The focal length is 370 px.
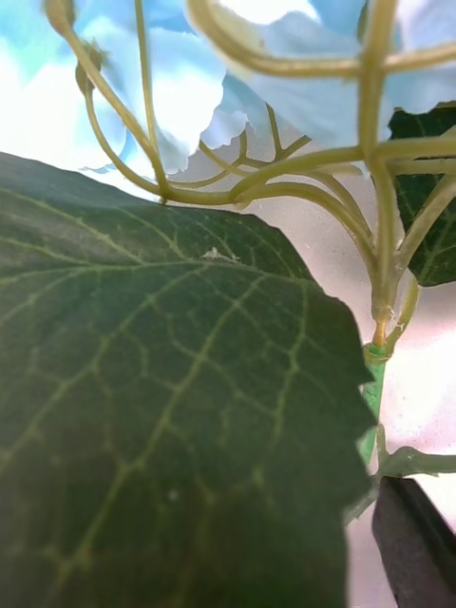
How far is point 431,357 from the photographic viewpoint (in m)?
0.116

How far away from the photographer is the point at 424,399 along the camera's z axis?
119mm

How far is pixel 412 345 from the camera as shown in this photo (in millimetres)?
116

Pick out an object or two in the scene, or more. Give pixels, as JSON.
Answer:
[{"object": "broad leaf", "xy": [162, 409]}]

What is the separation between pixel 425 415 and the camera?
12.0 centimetres

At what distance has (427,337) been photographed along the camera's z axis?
4.52 inches

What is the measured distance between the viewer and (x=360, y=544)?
0.433 ft

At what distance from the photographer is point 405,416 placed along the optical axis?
120mm

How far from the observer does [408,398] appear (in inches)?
4.71
